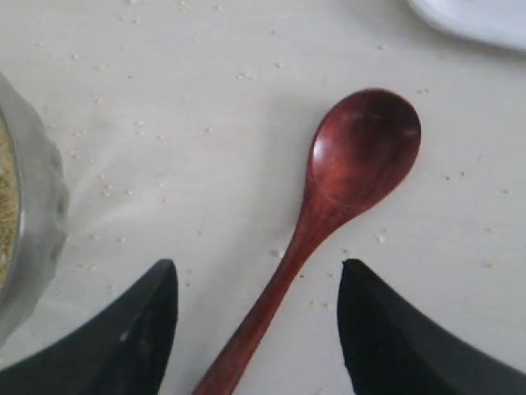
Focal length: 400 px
Q1. Sharing only one half of the picture, right or left, which half would mostly leave out the white tray seen at (486, 20)?
A1. left

Q2. To slide the reddish-brown wooden spoon seen at (366, 144) toward the centre of the photo, which side of it should I push, right or left?
A2. right

